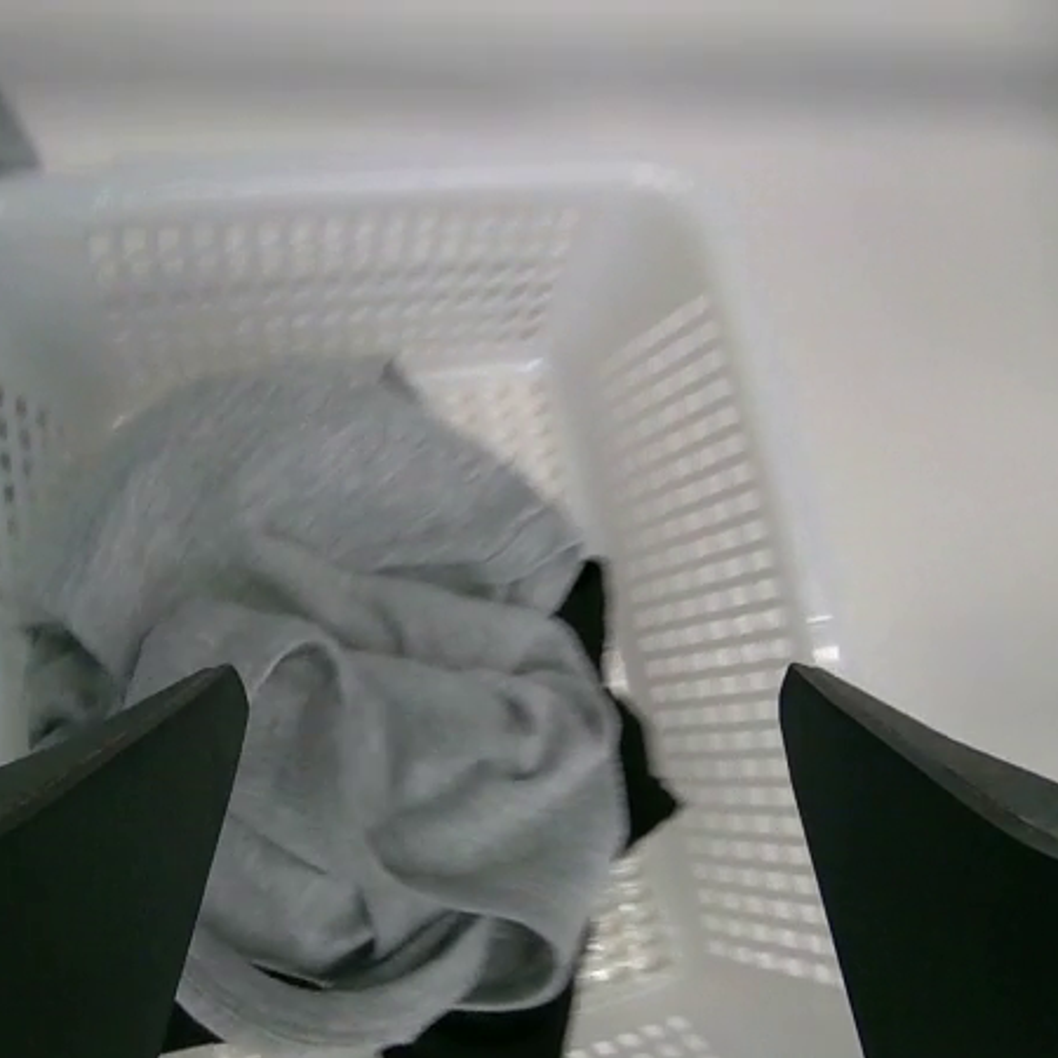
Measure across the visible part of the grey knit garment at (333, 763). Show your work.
Real span ≈ 19.2 cm
Edges: (253, 377), (392, 1044)
Span in the image = √((392 − 253)² + (1044 − 377)²) = 681 px
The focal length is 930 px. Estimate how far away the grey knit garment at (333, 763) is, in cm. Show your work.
Distance = focal length × real span / span in the image = 930 × 19.2 / 681 = 26.2 cm
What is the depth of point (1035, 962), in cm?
7.7
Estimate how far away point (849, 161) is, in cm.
47.2
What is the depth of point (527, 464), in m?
0.40
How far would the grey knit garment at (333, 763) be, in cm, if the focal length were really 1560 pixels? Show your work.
Distance = focal length × real span / span in the image = 1560 × 19.2 / 681 = 44.0 cm
